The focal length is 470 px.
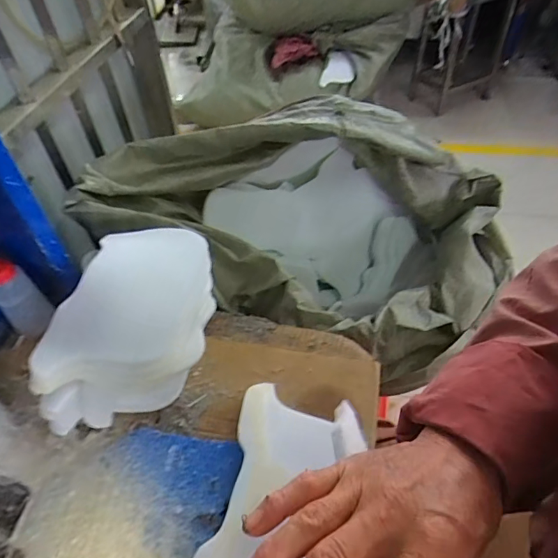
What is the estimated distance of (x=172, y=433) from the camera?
0.520 metres

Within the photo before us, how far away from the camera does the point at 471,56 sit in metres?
2.280

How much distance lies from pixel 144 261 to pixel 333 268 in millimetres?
436

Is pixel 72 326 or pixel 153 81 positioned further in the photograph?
pixel 153 81

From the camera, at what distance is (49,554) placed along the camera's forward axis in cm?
44.3

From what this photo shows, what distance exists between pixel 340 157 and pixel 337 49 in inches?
49.28

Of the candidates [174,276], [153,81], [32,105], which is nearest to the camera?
[174,276]

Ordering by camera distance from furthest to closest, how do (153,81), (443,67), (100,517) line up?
(443,67) > (153,81) > (100,517)

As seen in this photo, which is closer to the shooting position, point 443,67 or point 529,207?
point 529,207

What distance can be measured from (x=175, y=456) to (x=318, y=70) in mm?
1899

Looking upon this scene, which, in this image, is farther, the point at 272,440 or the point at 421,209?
the point at 421,209

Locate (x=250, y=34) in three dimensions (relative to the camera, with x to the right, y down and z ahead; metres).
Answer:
(-0.127, -1.102, 2.120)

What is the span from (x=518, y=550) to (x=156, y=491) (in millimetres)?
335

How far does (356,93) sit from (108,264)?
180.1 centimetres

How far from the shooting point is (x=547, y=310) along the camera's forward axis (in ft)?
1.175

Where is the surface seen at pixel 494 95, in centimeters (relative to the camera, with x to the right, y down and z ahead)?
(98.9, -84.5, 216.2)

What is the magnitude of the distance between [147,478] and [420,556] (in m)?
0.335

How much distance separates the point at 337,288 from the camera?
3.102ft

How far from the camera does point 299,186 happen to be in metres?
0.928

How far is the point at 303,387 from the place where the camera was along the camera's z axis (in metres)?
0.552

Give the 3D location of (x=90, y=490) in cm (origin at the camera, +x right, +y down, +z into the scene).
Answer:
(-19.3, 21.7, 48.1)

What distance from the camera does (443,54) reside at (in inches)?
75.53

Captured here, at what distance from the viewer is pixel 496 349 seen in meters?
0.337
